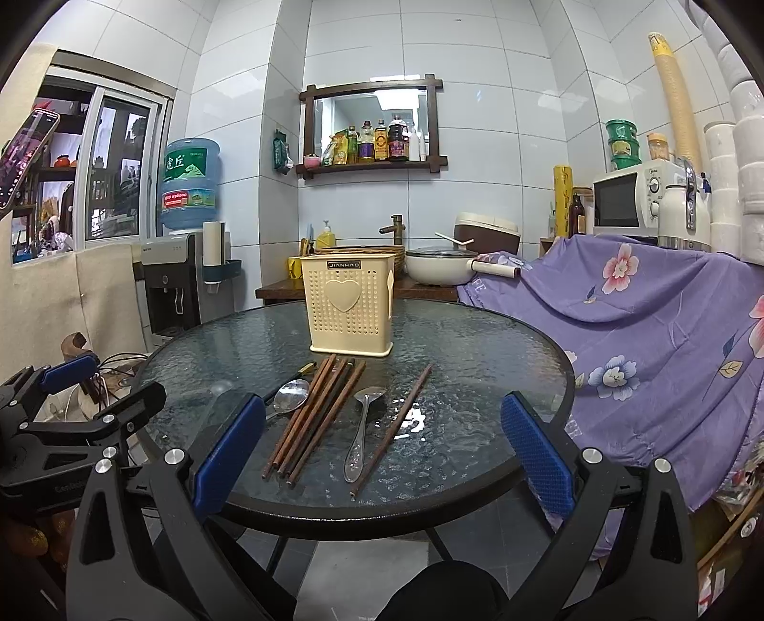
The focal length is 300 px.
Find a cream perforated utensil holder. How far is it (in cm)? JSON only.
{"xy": [348, 290], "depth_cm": 43.8}
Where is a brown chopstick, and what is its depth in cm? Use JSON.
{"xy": [396, 423], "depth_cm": 28.3}
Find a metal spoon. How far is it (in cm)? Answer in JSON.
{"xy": [354, 462], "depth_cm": 22.9}
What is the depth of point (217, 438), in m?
0.076
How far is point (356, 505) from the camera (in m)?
0.180
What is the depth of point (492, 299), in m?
0.950
